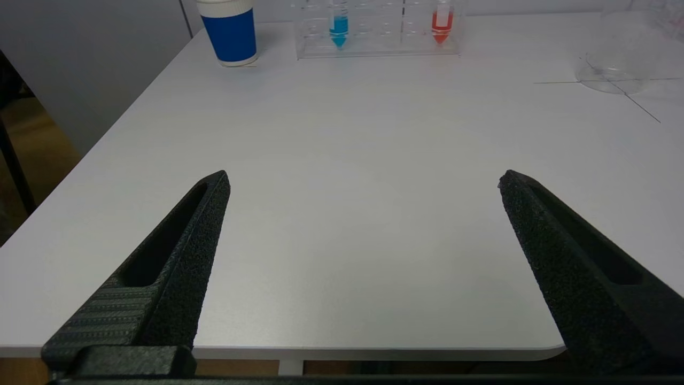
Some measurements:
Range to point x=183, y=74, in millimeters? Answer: 493 millimeters
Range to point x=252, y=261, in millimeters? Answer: 249 millimeters
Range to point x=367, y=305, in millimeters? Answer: 221 millimeters
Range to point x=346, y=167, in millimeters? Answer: 320 millimeters
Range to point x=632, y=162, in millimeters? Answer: 311 millimeters
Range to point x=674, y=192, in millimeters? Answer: 283 millimeters
